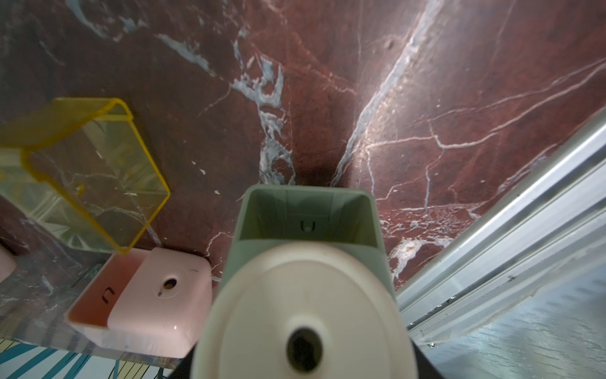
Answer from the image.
closest between pixel 517,142 and pixel 527,286 = pixel 517,142
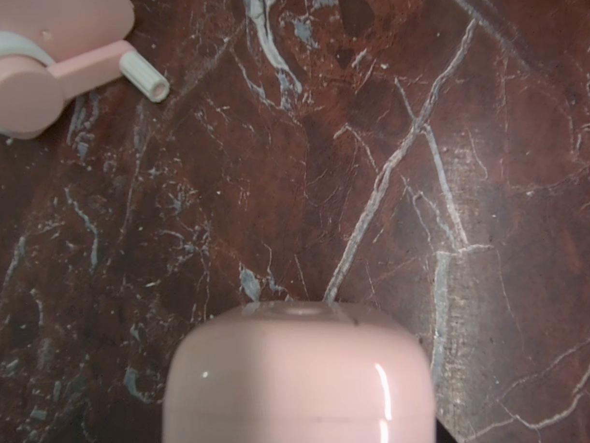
closest between pixel 528,2 and the pink sharpener seen at 297,429 = the pink sharpener seen at 297,429
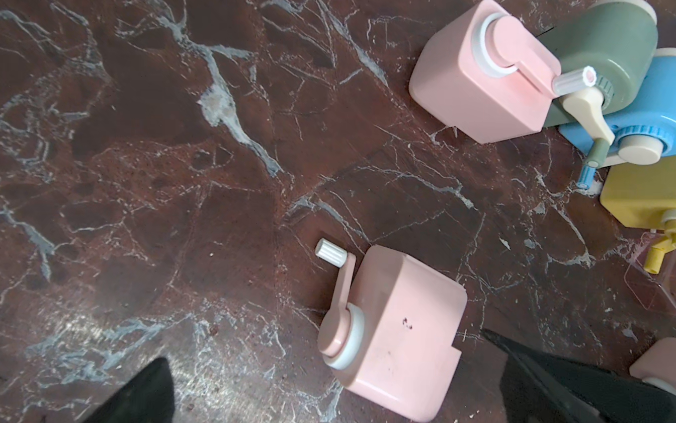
closest between pixel 161,362 and pixel 206,13 = pixel 161,362
